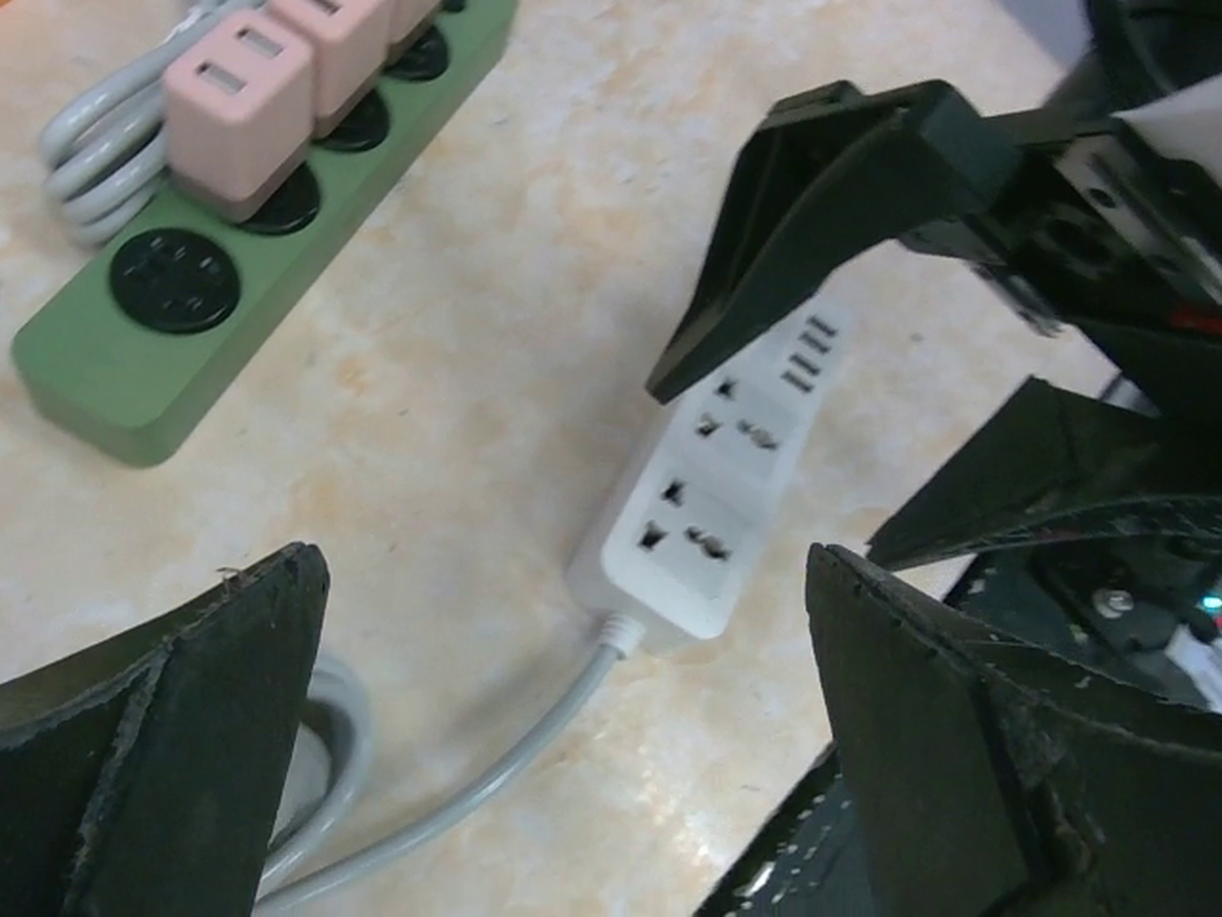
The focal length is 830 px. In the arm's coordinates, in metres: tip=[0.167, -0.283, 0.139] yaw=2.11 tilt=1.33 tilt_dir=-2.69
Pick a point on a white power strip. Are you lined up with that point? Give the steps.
White power strip: at (671, 549)
Where the gripper would land if lowered vertically: (433, 685)
Offset right in the picture: about 0.070 m
Offset up in the picture: about 0.042 m
Picture right, in the arm's axes = (cos(yaw), sin(yaw)) = (cos(2.11), sin(2.11)) = (-0.513, 0.858)
Picture up, in the arm's axes = (-sin(yaw), cos(yaw)) = (-0.858, -0.513)
Move = offset right * picture right + offset up * picture up = 0.070 * (-0.513, 0.858) + 0.042 * (-0.858, -0.513) = (-0.072, 0.039) m
Target = tip + move = (0.167, -0.283) + (-0.072, 0.039) = (0.095, -0.244) m
Distance to move = sqrt((-0.072)^2 + 0.039^2) = 0.082 m
Lined up (within 0.02 m)? 0.082 >= 0.02, so no
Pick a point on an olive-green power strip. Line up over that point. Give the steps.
Olive-green power strip: at (147, 333)
Where the gripper would land if lowered vertically: (433, 685)
Offset right in the picture: about -0.095 m
Offset up in the picture: about 0.088 m
Picture right, in the arm's axes = (cos(yaw), sin(yaw)) = (cos(2.11), sin(2.11)) = (-0.513, 0.858)
Picture up, in the arm's axes = (-sin(yaw), cos(yaw)) = (-0.858, -0.513)
Move = offset right * picture right + offset up * picture up = -0.095 * (-0.513, 0.858) + 0.088 * (-0.858, -0.513) = (-0.027, -0.127) m
Target = tip + move = (0.167, -0.283) + (-0.027, -0.127) = (0.140, -0.410) m
Distance to move = sqrt((-0.027)^2 + (-0.127)^2) = 0.130 m
Lined up before moving (within 0.02 m)? 0.130 >= 0.02, so no
